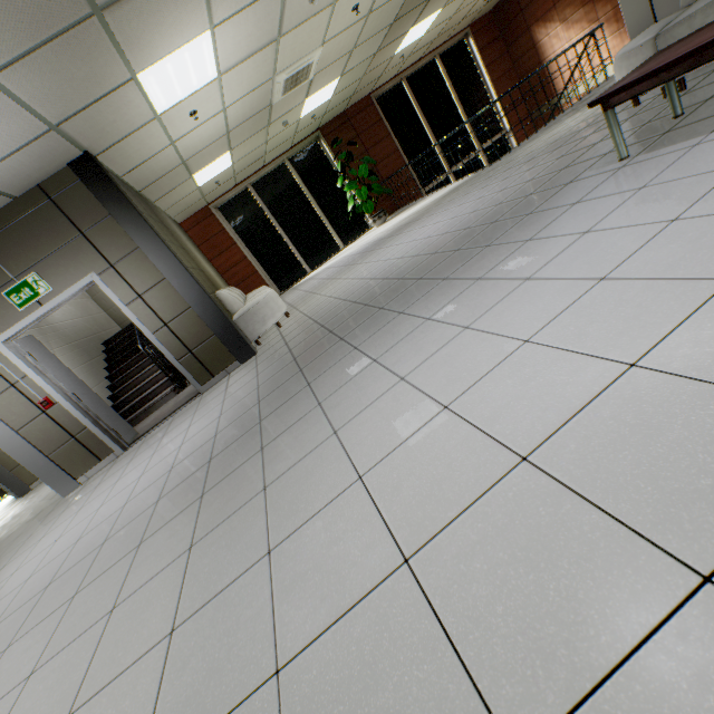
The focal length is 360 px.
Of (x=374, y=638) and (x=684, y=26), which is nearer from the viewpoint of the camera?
(x=374, y=638)

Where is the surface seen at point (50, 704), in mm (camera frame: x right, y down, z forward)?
(-1345, 1527, 1568)

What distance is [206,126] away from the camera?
595 cm

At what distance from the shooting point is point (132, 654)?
4.99ft

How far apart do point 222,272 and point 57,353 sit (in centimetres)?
495

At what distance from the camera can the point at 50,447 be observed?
505 cm

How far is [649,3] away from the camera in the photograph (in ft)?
13.0

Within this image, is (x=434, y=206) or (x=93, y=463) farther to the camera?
(x=434, y=206)

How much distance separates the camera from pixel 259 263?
37.0ft

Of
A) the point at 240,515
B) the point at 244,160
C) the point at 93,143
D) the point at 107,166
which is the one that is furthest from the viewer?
the point at 244,160

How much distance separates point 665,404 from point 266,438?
2.23m

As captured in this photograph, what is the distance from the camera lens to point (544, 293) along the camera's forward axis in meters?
1.94

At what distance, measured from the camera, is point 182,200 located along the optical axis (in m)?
8.55

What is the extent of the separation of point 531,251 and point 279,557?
8.01 feet

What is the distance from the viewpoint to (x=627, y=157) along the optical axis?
2920mm

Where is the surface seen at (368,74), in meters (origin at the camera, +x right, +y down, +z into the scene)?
(0.30, -7.25, 9.16)

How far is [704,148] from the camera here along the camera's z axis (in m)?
2.23

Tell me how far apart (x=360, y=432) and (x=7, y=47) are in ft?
12.8

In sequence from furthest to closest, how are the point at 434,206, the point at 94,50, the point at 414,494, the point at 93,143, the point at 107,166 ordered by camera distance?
1. the point at 434,206
2. the point at 107,166
3. the point at 93,143
4. the point at 94,50
5. the point at 414,494

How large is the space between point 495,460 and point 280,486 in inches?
46.4

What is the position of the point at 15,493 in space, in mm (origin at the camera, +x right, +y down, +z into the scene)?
(-8104, 3239, 8461)

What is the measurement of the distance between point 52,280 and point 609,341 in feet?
19.7

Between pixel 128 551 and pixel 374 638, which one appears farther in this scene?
pixel 128 551
